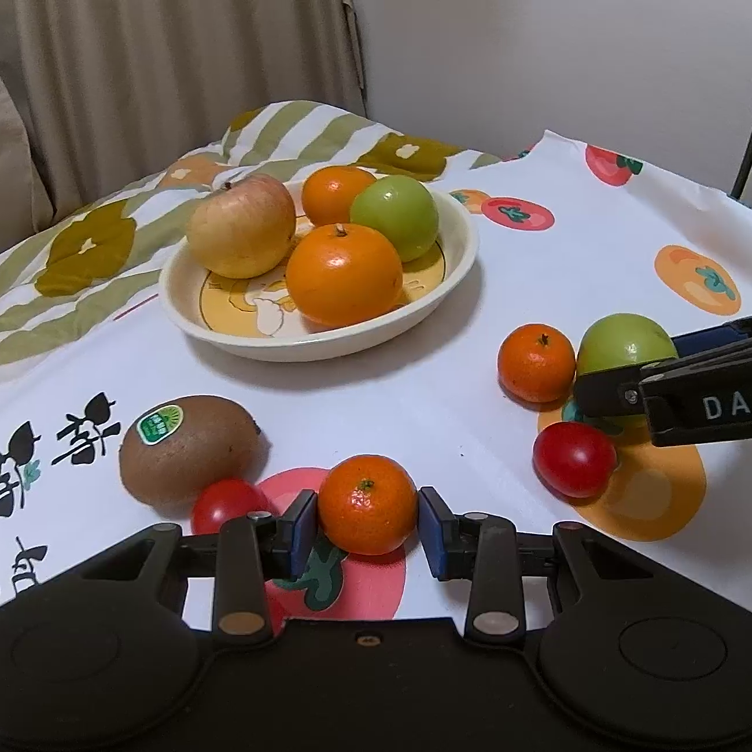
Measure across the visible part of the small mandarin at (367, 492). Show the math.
Actual size: about 3.5 cm
Opposite edges: (367, 454), (367, 556)
Size in the image = 556 - 454 = 102 px
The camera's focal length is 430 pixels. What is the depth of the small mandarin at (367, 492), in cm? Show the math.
Distance from the camera = focal length * actual size / size in the image = 430 * 3.5 / 102 = 14.8 cm
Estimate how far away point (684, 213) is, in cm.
27.8
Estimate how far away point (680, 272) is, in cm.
25.8
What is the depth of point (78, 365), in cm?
25.3
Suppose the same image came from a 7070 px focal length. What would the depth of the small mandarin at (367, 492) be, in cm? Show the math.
Distance from the camera = focal length * actual size / size in the image = 7070 * 3.5 / 102 = 242.6 cm
